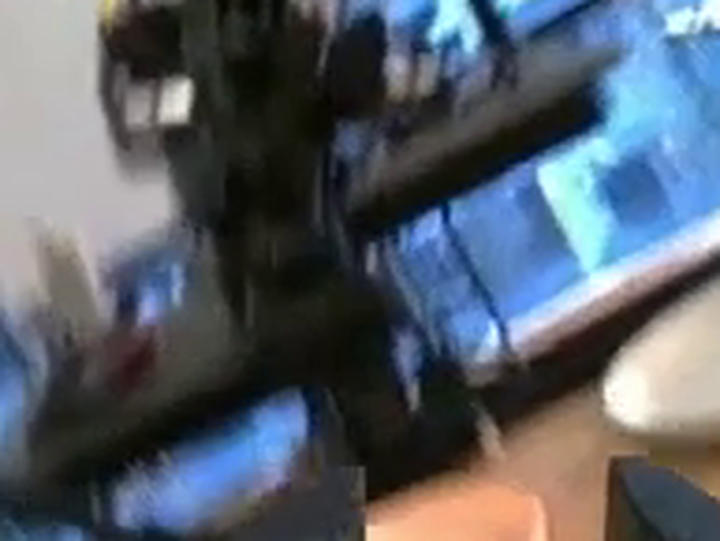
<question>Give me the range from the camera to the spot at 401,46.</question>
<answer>~63.9 cm</answer>
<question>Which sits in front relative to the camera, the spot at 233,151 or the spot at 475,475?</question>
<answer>the spot at 233,151</answer>
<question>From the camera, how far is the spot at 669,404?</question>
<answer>~67.3 cm</answer>
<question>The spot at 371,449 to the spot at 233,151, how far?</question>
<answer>~25.3 cm</answer>
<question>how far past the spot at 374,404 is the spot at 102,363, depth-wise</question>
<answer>~50.2 cm</answer>
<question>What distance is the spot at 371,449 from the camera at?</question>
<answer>~76.7 cm</answer>
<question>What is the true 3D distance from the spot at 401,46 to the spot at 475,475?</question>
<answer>~26.4 cm</answer>
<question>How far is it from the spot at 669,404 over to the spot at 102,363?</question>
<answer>~74.0 cm</answer>
